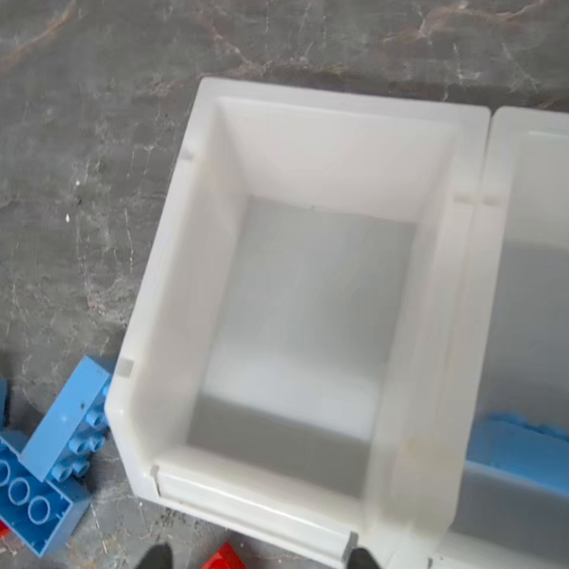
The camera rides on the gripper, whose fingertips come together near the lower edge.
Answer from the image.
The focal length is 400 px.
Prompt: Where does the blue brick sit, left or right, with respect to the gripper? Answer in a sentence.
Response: I'm going with right.

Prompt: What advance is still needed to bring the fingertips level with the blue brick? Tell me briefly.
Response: About 59 millimeters, forward only.

